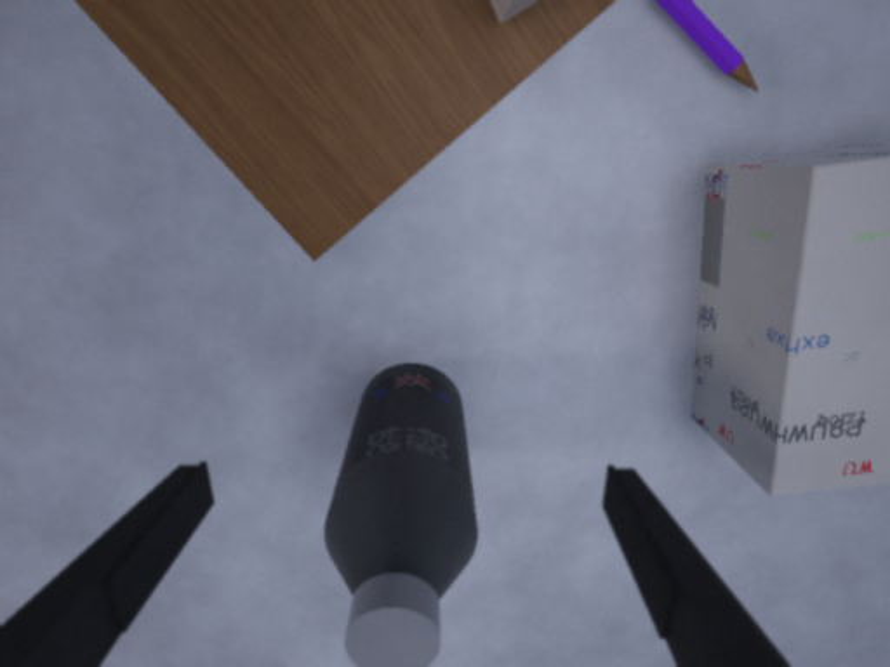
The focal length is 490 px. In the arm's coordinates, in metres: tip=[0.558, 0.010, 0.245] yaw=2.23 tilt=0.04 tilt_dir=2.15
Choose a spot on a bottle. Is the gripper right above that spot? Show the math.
Bottle: at (402, 515)
Going straight down, the gripper lands at: (421, 298)
Error right in the image ≈ -0.005 m
Error up in the image ≈ -0.048 m
Image right, in the arm's axes = (cos(yaw), sin(yaw)) = (cos(2.23), sin(2.23)) = (-0.612, 0.790)
Image up, in the arm's axes = (-sin(yaw), cos(yaw)) = (-0.790, -0.612)
Move = error right × image right + error up × image up = -0.005 × (-0.612, 0.790) + (-0.048) × (-0.790, -0.612) = (0.041, 0.025) m
New position = tip + move = (0.558, 0.010) + (0.041, 0.025) = (0.599, 0.035) m
Distance to move = √(0.041² + 0.025²) = 0.048 m
Lined up (within 0.02 m)? 0.048 ≥ 0.02, so no
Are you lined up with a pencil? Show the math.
Pencil: at (710, 39)
Going straight down, the gripper lands at: (421, 298)
Error right in the image ≈ 0.132 m
Error up in the image ≈ 0.125 m
Image right, in the arm's axes = (cos(yaw), sin(yaw)) = (cos(2.23), sin(2.23)) = (-0.612, 0.790)
Image up, in the arm's axes = (-sin(yaw), cos(yaw)) = (-0.790, -0.612)
Move = error right × image right + error up × image up = 0.132 × (-0.612, 0.790) + 0.125 × (-0.790, -0.612) = (-0.180, 0.028) m
New position = tip + move = (0.558, 0.010) + (-0.180, 0.028) = (0.378, 0.038) m
Distance to move = √((-0.180)² + 0.028²) = 0.182 m
Lined up (within 0.02 m)? 0.182 ≥ 0.02, so no
